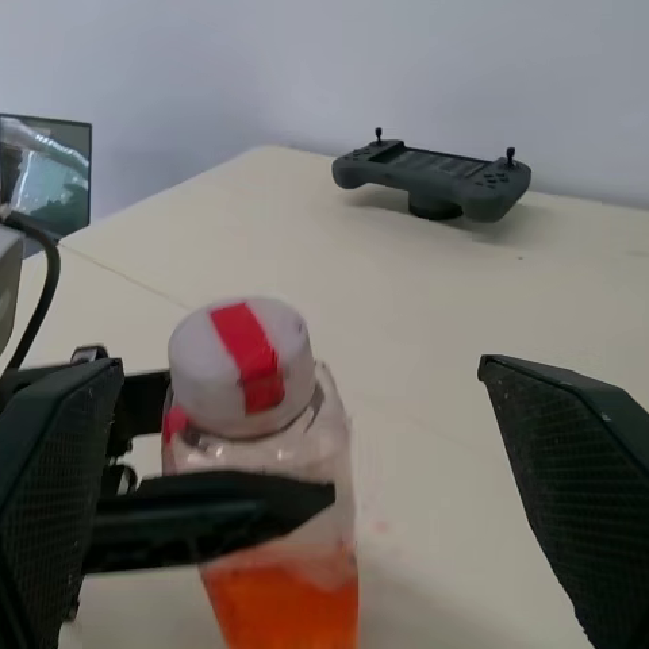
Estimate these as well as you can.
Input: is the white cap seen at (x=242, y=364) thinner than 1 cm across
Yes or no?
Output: no
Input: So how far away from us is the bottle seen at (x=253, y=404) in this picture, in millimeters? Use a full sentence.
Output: The distance between the lens and the bottle seen at (x=253, y=404) is 123 mm.
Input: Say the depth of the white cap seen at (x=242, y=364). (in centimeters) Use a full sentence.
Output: The distance from the camera to the white cap seen at (x=242, y=364) is 11.9 cm.
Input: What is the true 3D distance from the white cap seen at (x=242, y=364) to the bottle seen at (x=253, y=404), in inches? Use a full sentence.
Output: Measured point to point, the white cap seen at (x=242, y=364) and the bottle seen at (x=253, y=404) are 0.4 in apart.
